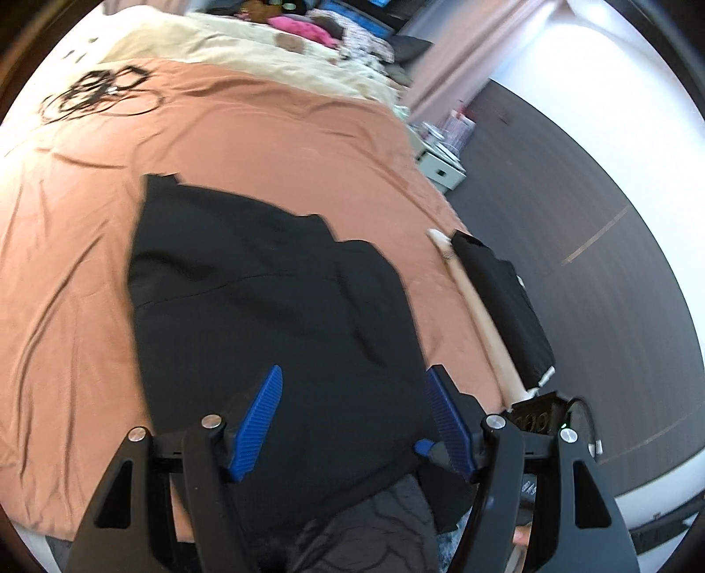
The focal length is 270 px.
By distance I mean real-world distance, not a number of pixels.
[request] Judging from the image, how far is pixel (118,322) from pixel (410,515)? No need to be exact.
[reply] 39 cm
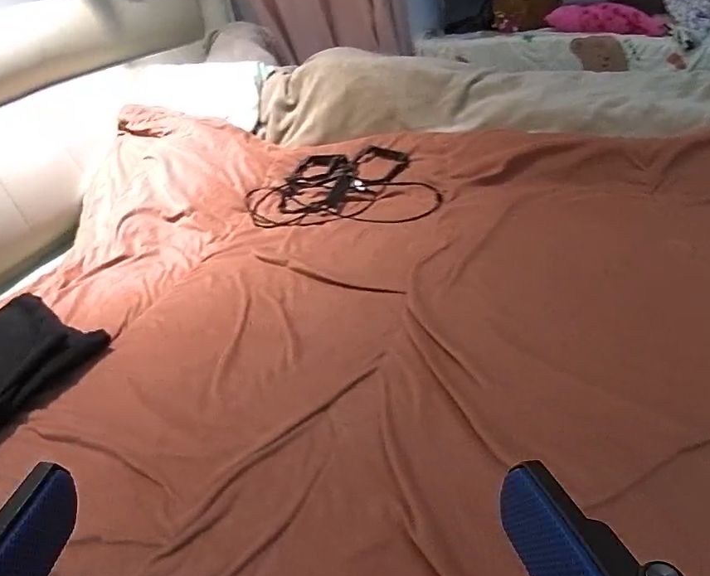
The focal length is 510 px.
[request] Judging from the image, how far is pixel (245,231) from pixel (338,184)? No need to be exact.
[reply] 20 cm
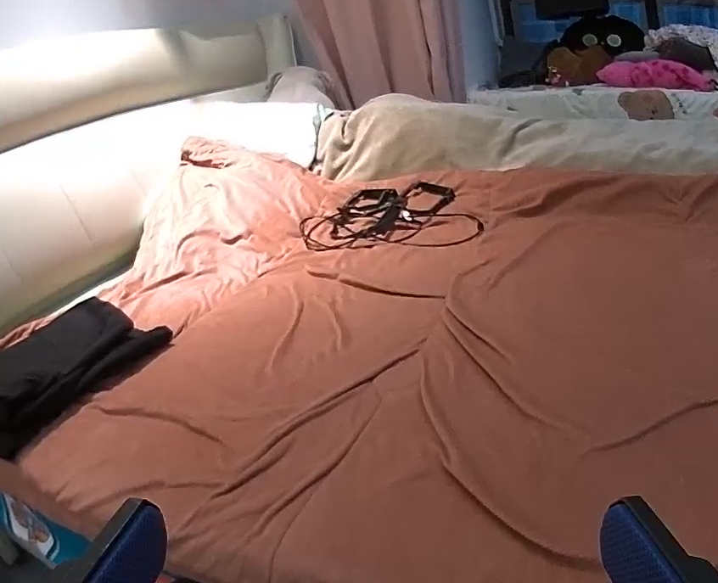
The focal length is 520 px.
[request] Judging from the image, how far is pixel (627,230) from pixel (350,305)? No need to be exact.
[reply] 53 cm
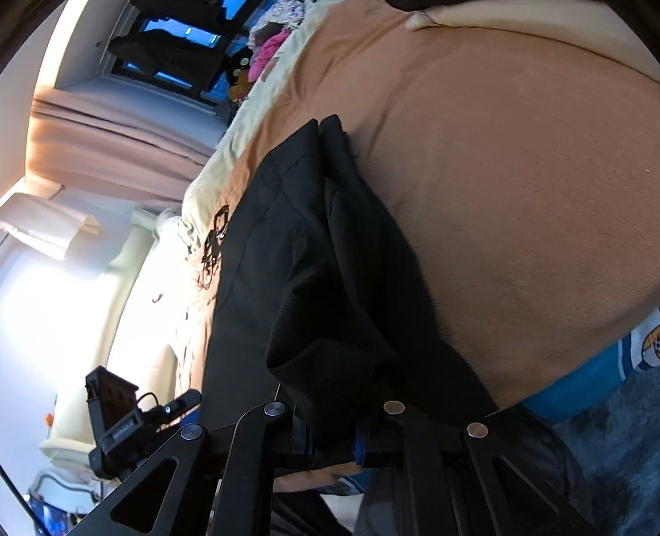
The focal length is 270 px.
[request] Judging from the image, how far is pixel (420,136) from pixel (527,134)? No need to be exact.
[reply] 11 cm
